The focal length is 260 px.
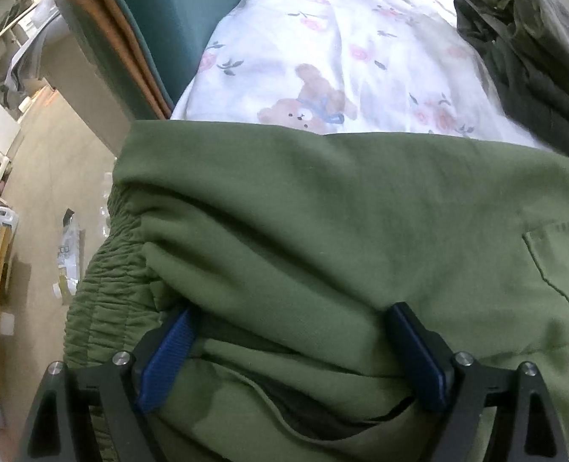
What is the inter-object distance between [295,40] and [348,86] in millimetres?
56

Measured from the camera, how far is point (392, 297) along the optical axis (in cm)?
10.1

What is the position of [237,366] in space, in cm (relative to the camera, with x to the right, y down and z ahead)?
(-2.0, 5.5, 9.6)

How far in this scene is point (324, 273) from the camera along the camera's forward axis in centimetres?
9.6

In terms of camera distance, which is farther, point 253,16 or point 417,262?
point 253,16

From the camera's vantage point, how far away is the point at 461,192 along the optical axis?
10.5 centimetres

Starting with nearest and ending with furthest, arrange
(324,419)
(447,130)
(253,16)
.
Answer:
(324,419)
(447,130)
(253,16)

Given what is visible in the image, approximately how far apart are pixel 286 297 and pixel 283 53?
0.510 ft

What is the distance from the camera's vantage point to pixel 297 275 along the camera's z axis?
98 mm

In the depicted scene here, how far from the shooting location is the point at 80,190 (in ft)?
2.383

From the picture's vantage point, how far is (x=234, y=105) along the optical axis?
13.9 cm

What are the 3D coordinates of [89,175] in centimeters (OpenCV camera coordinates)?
(-71.4, -20.7, 74.6)

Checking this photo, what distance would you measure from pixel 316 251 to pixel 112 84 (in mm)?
173

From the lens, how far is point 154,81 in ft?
0.420

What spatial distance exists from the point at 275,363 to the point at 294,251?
0.149ft

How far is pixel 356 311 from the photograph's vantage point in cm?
9.8

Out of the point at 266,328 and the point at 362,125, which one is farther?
the point at 362,125
